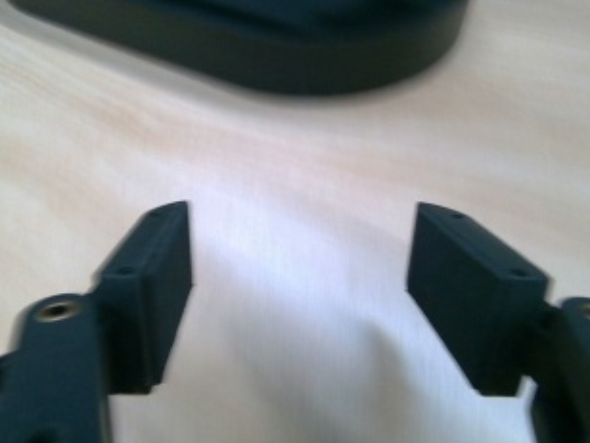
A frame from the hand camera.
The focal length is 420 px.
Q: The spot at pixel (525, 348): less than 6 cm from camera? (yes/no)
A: no
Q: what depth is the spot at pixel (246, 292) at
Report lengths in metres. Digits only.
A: 0.129
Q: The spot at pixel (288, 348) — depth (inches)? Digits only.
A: 4.7
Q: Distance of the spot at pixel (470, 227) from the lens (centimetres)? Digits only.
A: 8.8
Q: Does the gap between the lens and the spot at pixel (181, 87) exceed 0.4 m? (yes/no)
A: no
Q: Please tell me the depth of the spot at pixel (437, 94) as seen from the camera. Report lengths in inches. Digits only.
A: 7.1
